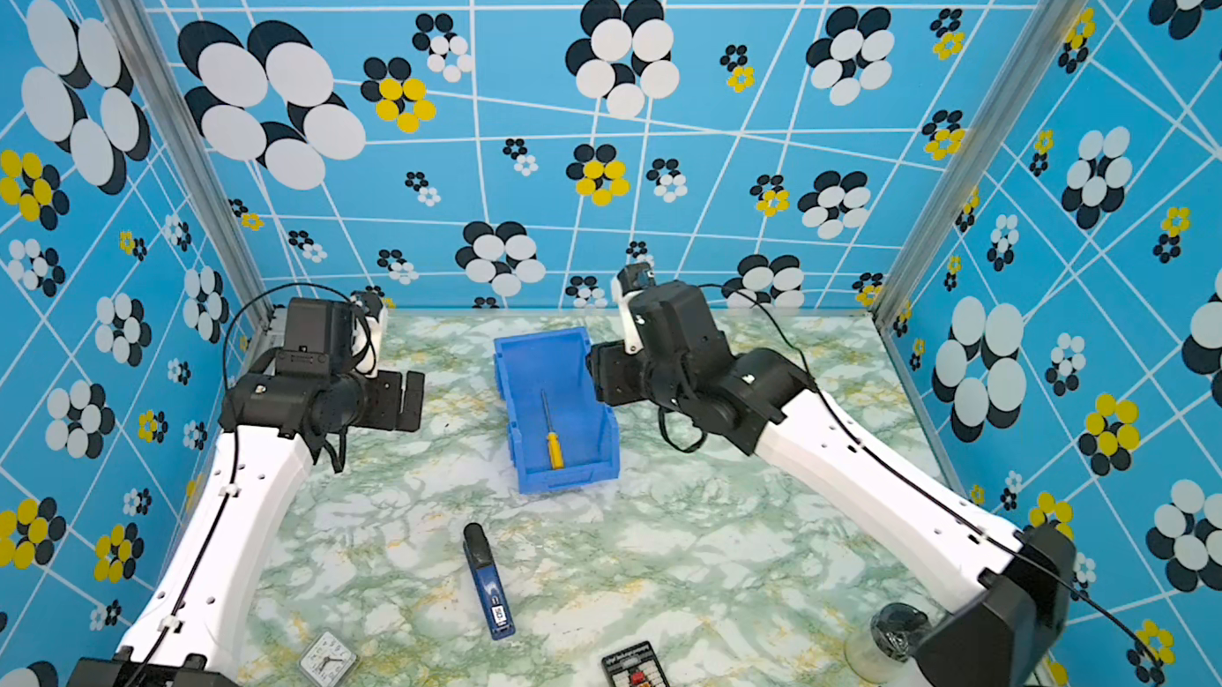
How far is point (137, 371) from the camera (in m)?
0.910
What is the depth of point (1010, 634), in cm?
42.1
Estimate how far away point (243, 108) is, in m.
0.959
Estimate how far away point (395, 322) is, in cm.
123.2
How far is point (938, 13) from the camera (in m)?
0.858
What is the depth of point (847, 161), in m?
1.012
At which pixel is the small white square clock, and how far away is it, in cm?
(327, 660), 81.5 cm
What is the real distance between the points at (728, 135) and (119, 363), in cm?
92.4
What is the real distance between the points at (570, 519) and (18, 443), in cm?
67.6
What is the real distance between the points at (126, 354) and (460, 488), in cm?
49.8
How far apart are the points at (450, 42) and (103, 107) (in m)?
0.449
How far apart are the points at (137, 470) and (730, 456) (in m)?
0.877
